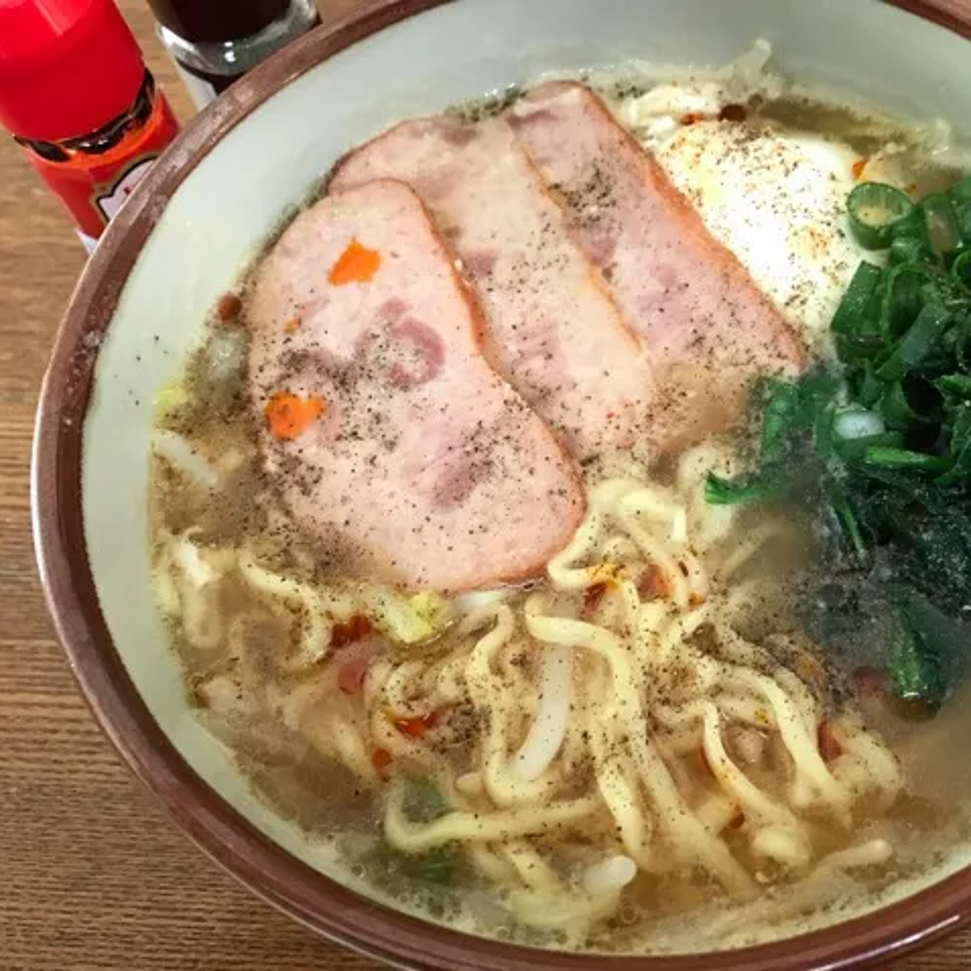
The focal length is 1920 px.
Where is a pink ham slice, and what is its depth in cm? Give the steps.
Location: (401, 401)
Edges: (303, 214), (498, 579)
Apparent size = sqrt((498 - 303)^2 + (579 - 214)^2) = 414 px
Actual size: about 7.2 cm
Distance from the camera = focal length * actual size / apparent size = 1920 * 7.2 / 414 = 33.4 cm
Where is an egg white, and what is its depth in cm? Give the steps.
Location: (760, 198)
Edges: (659, 86), (844, 291)
Apparent size = sqrt((844 - 659)^2 + (291 - 86)^2) = 276 px
Actual size: about 5.0 cm
Distance from the camera = focal length * actual size / apparent size = 1920 * 5.0 / 276 = 34.8 cm
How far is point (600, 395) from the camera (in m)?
0.331
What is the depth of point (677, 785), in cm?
29.7
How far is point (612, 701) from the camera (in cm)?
30.1
